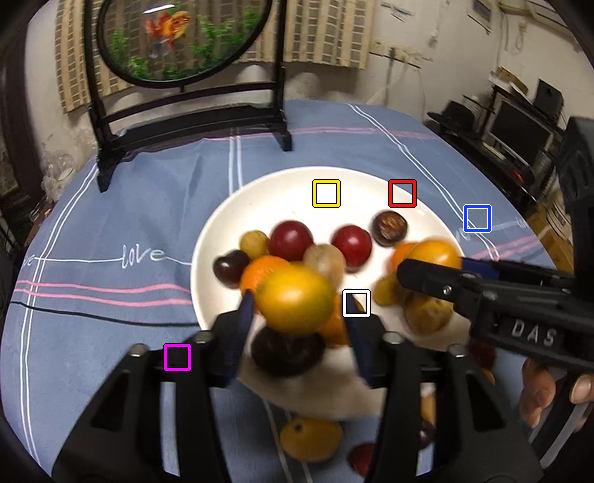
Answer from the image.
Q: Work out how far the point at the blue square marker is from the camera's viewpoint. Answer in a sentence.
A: The z-distance from the camera to the point at the blue square marker is 27.3 centimetres.
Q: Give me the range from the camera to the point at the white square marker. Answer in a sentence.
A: The range from the camera to the point at the white square marker is 10.4 centimetres.
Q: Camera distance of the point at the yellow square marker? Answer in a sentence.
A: In this image, the depth of the point at the yellow square marker is roughly 26.3 centimetres.
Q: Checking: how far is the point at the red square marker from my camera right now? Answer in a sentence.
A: Looking through the camera, the point at the red square marker is about 24.9 centimetres away.
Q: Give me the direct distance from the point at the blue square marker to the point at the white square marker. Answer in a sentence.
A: The direct distance between the point at the blue square marker and the point at the white square marker works out to 31.0 centimetres.
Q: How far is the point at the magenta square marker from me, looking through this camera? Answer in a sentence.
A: In camera coordinates, the point at the magenta square marker has a depth of 6.2 centimetres.
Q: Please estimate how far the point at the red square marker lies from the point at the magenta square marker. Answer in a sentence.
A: A straight line from the point at the red square marker to the point at the magenta square marker would be 26.7 centimetres long.
